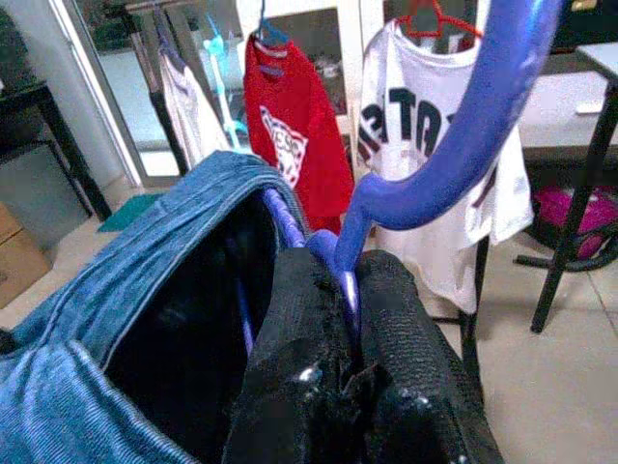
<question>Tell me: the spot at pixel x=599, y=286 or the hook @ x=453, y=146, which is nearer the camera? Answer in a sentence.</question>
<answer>Between the spot at pixel x=599, y=286 and the hook @ x=453, y=146, the lens is nearest to the hook @ x=453, y=146.</answer>
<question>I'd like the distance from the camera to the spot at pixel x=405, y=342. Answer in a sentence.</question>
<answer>The spot at pixel x=405, y=342 sits 6.2 centimetres from the camera.</answer>
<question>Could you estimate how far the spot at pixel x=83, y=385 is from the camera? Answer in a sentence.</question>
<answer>The camera sees the spot at pixel x=83, y=385 at a depth of 11.8 centimetres.</answer>
